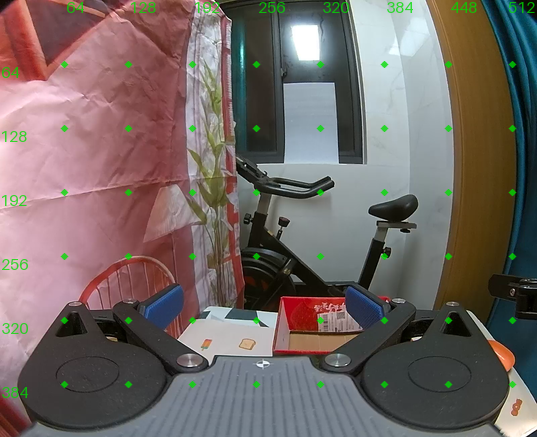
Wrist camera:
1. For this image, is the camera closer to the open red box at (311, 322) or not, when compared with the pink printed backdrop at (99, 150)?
No
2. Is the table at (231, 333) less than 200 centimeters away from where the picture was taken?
Yes
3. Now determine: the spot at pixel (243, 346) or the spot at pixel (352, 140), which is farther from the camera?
The spot at pixel (352, 140)
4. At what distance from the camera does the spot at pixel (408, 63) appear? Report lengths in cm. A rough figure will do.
99 centimeters
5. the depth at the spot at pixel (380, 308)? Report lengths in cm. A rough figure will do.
9 centimeters
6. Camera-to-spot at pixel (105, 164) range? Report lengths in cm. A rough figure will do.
38 centimeters
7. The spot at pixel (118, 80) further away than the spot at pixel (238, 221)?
No
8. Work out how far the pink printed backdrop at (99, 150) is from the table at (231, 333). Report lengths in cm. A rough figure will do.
59 centimeters
